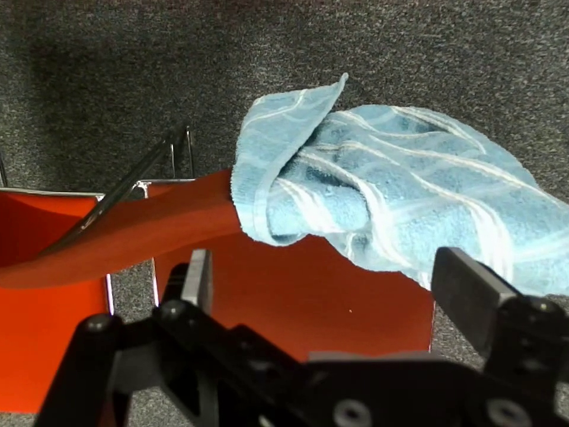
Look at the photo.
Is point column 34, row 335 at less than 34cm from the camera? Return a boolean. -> False
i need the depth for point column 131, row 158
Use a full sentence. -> Relative to the camera, point column 131, row 158 sits at a depth of 100.4cm.
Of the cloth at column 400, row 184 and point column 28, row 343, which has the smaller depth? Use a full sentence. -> Between the cloth at column 400, row 184 and point column 28, row 343, the one that comes first in depth is the cloth at column 400, row 184.
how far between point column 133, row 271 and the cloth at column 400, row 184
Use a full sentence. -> The distance of point column 133, row 271 from the cloth at column 400, row 184 is about 102.2cm.
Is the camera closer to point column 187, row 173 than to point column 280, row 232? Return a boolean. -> False
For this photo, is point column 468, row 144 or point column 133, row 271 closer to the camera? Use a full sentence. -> Looking at point column 468, row 144 and point column 133, row 271, the camera sits closer to point column 468, row 144.
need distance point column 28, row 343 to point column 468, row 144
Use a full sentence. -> Point column 468, row 144 lies at a distance from point column 28, row 343 of about 71.1cm.
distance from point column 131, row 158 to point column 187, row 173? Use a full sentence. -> From point column 131, row 158 to point column 187, row 173 it is 15.0cm.
